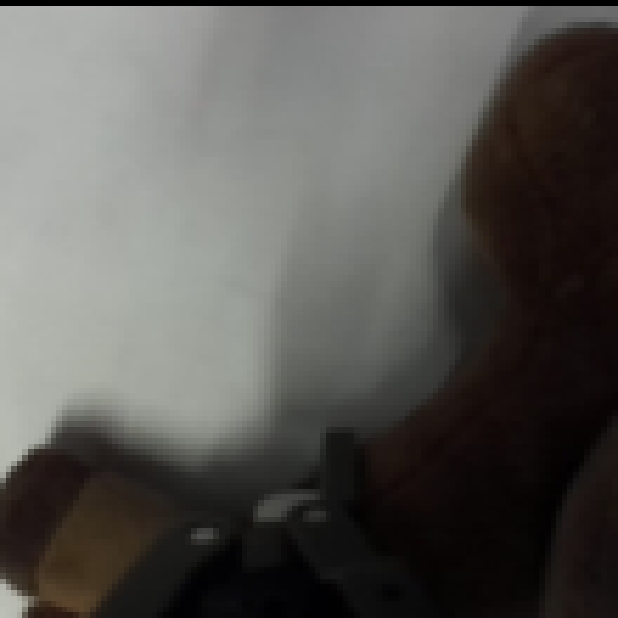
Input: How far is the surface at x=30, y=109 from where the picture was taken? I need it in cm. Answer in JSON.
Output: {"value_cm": 15.1}
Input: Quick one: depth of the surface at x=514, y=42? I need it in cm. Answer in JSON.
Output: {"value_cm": 14.1}
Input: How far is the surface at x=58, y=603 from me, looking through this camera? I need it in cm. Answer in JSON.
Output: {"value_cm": 14.0}
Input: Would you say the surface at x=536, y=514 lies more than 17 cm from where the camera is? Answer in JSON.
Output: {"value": false}
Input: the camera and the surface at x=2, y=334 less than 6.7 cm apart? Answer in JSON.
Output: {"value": false}
